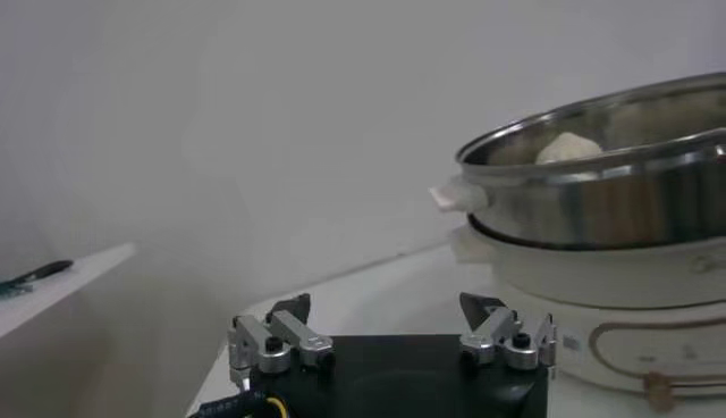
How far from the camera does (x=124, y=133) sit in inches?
26.97

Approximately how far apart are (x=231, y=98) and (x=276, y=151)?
0.398 feet

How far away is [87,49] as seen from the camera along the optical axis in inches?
25.42

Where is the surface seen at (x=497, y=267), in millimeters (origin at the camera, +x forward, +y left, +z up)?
(371, -133, -52)

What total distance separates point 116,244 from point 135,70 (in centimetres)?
33.6

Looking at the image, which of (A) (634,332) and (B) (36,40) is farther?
(B) (36,40)

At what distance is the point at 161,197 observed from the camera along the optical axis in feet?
2.358

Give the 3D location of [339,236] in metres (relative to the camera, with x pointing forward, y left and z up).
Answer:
(0.748, 0.047, -0.043)

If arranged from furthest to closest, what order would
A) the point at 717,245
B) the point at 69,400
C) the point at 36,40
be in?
the point at 69,400, the point at 36,40, the point at 717,245

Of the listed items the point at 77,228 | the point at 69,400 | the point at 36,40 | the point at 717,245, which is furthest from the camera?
the point at 69,400

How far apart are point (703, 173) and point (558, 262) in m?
0.110

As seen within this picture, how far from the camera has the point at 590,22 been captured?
0.652 m

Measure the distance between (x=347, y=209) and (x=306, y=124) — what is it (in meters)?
0.178

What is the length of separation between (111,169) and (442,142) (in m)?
0.628

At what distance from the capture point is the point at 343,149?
2.303ft

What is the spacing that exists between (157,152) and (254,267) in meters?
0.285

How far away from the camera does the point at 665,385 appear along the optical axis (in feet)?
0.932

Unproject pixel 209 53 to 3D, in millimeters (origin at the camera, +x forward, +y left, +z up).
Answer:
(653, 270, 282)

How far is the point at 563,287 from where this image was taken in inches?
12.19

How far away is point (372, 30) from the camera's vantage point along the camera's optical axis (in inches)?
25.57

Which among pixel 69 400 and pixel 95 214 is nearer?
pixel 95 214

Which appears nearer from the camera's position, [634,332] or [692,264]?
[692,264]

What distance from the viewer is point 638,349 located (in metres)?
0.287
